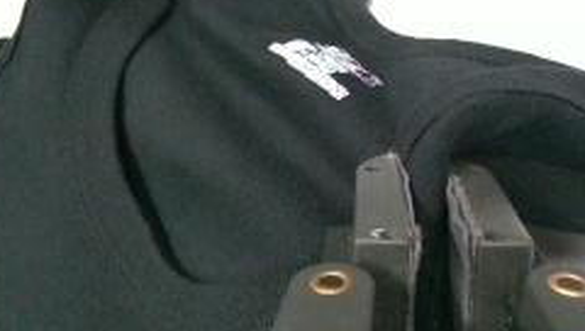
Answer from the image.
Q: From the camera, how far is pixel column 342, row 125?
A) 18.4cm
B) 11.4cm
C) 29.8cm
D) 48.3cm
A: B)
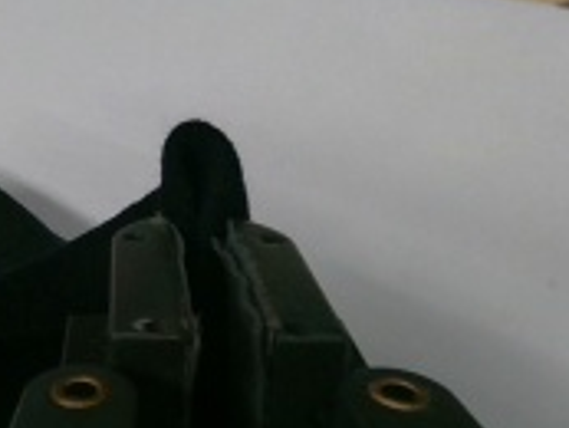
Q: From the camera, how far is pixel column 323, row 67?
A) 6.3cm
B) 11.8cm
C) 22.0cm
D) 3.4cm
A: C)
